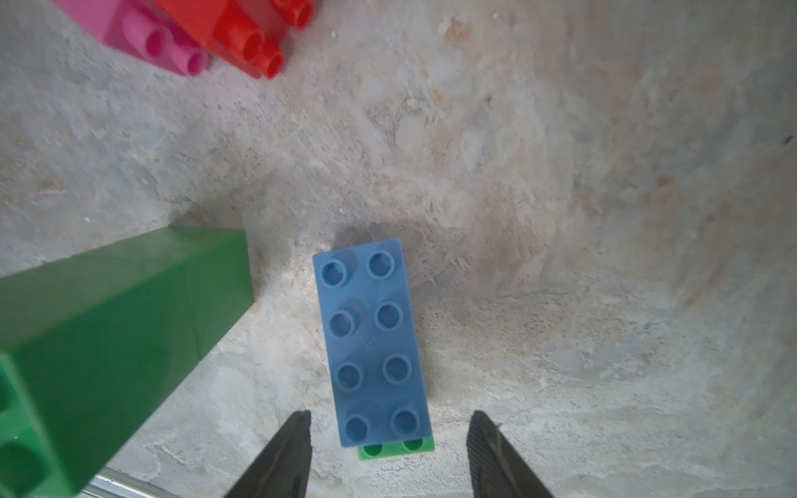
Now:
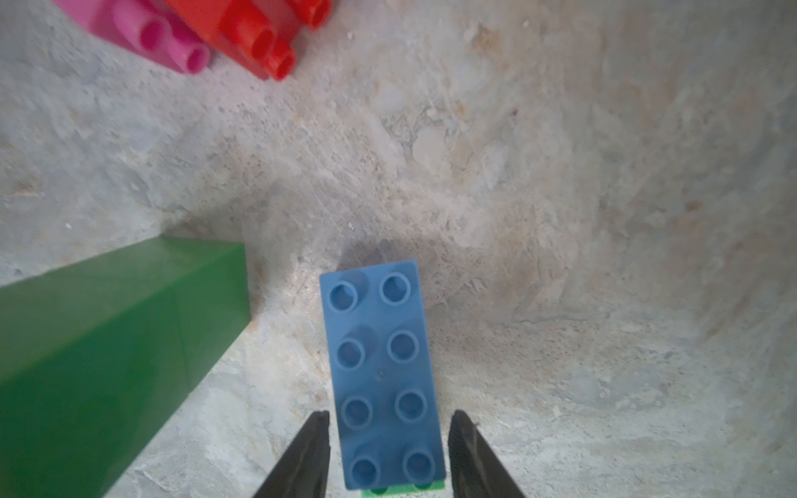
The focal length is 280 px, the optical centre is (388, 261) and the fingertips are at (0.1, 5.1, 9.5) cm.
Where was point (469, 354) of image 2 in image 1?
[457, 329]
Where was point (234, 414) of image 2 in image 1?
[242, 391]
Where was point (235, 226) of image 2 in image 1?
[236, 214]
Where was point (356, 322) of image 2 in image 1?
[346, 296]
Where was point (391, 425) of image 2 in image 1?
[379, 387]
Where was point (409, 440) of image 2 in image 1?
[397, 401]
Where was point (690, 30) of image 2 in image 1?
[651, 13]
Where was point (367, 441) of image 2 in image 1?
[358, 402]
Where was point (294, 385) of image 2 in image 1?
[296, 362]
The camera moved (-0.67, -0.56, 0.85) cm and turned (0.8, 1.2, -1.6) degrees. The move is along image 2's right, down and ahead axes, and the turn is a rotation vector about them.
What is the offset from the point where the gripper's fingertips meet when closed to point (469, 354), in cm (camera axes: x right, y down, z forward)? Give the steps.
Match in image 1: (457, 329)
Lens distortion: small
With the camera's turn undone = (457, 329) rotated by (-0.8, -1.2, 1.6) degrees = (449, 335)
Parallax in x = 449 - 469 = -20 px
Pixels from centre = 449 - 388 = 61 px
Depth = (focal length · move right - pixels from centre · move ahead) / parallax = (280 · (-0.67) - 61 · 0.85) / (-20) = (-187.6 - 51.85) / (-20) = -239.45 / (-20) = 12.0 cm
Right of the camera ≈ 3.5 cm
Down from the camera ≈ 3.7 cm
Offset = (right, down, depth) - fingertips = (3.5, 3.7, 12.0) - (0.1, 5.1, 9.5) = (3.4, -1.4, 2.5) cm
Between the fingers? no
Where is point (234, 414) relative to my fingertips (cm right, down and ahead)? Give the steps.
Match in image 1: (242, 391)
Lens distortion: small
With the camera's turn undone = (242, 391) rotated by (-0.8, -1.2, 1.6) degrees = (230, 393)
Parallax in y = 393 - 414 = -21 px
Pixels from centre = 393 - 261 = 132 px
Depth = (focal length · move down - pixels from centre · move ahead) / parallax = (280 · (-0.56) - 132 · 0.85) / (-21) = (-156.8 - 112.2) / (-21) = -269 / (-21) = 12.8 cm
Right of the camera ≈ -7.0 cm
Down from the camera ≈ 6.5 cm
Offset = (right, down, depth) - fingertips = (-7.0, 6.5, 12.8) - (0.1, 5.1, 9.5) = (-7.1, 1.4, 3.3) cm
Between the fingers? no
